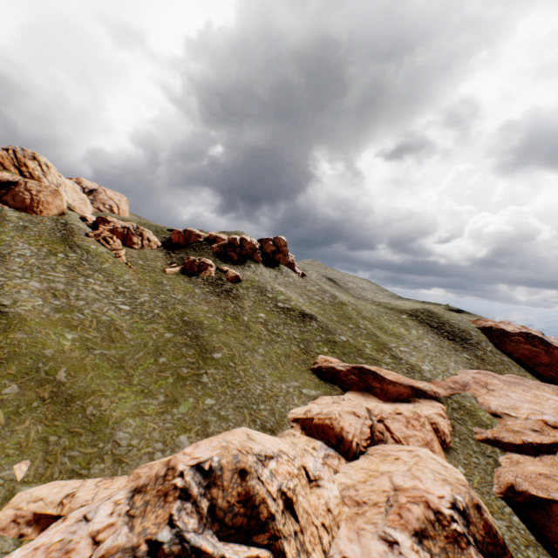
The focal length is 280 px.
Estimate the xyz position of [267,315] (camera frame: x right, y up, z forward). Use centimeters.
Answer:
(-203, -625, 4816)

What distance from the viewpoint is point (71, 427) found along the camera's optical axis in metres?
21.3

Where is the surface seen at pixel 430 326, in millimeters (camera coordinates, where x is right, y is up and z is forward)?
(34378, -10799, 63406)

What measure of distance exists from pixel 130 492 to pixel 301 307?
4036cm

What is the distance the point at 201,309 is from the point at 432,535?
35.9 m

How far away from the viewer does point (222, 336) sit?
38.4 m

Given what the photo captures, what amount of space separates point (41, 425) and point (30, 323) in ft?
39.0

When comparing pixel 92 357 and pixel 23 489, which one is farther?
pixel 92 357

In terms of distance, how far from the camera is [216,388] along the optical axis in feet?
96.5

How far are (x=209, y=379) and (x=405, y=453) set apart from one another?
1993 centimetres

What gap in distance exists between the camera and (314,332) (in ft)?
156

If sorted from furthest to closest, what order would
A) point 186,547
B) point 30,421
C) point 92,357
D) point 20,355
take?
1. point 92,357
2. point 20,355
3. point 30,421
4. point 186,547

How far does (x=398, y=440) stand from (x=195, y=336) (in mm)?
26119

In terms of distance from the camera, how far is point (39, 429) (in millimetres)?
20500

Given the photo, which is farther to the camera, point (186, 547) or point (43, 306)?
point (43, 306)

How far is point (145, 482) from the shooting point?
51.7 ft

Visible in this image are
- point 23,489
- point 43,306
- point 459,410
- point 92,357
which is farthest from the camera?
point 459,410

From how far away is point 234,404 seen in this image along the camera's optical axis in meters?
28.2

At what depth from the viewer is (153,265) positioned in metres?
53.2

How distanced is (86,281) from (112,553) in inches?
1382

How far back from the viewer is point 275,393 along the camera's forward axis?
31.2 metres

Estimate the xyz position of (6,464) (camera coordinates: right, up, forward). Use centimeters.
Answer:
(-1756, -1194, 1798)

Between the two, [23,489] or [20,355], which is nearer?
[23,489]
